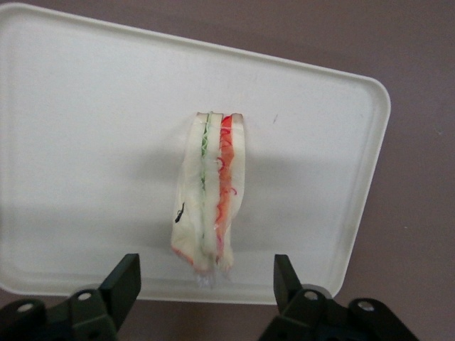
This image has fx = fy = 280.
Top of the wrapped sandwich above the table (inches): 2.5
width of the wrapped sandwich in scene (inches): 2.3
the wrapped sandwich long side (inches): 5.6
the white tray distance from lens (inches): 9.9
